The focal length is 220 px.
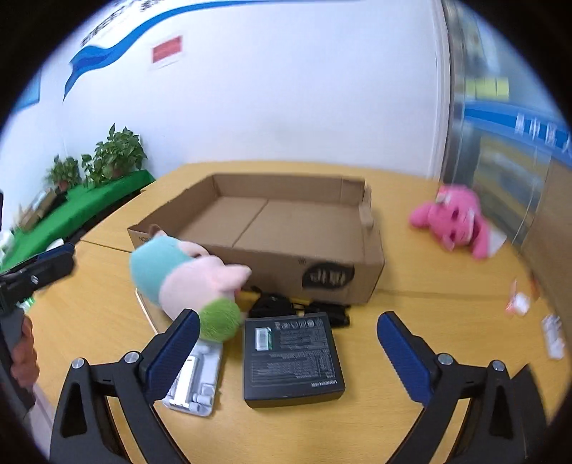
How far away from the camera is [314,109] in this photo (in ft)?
2.87

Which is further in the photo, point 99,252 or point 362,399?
point 99,252

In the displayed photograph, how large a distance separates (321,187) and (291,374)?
1.570ft

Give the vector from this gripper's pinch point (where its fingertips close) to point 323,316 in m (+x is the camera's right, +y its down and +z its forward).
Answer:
(0.043, 0.049, 0.129)

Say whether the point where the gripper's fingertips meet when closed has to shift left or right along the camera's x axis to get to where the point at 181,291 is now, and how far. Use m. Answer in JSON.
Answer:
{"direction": "left", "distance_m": 0.127}

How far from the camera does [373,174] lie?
89.7 cm

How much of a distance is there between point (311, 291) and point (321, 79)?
0.97 metres

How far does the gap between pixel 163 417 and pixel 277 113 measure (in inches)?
44.44

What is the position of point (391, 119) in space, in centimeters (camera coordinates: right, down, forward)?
(48.8, -59.9, 82.3)

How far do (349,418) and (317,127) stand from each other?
106.3 centimetres

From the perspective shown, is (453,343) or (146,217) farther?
(146,217)

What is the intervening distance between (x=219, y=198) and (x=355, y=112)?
2.402ft

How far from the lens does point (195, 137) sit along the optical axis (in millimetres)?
1043

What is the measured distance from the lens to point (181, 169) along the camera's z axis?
106.4 cm

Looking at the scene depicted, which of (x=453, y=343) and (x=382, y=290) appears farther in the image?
(x=382, y=290)

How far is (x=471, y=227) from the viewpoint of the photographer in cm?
38.8

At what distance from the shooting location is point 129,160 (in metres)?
1.01

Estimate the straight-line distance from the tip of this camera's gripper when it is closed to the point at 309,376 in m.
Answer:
0.12

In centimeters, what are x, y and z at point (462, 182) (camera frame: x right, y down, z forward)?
(84.2, -31.4, 77.9)

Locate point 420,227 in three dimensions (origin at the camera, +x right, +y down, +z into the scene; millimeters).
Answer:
(361, -52, 516)

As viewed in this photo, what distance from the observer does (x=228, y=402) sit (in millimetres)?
203

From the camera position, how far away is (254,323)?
25.2 cm

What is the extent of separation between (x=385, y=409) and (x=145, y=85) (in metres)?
1.67

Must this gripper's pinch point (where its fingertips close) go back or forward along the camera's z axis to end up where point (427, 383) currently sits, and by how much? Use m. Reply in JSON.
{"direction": "back", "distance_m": 0.072}

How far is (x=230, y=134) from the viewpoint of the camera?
1.01 m

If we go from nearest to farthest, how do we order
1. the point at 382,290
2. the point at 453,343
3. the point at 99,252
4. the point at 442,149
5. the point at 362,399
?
the point at 362,399 < the point at 453,343 < the point at 382,290 < the point at 99,252 < the point at 442,149

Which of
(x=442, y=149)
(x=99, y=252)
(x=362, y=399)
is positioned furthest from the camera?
(x=442, y=149)
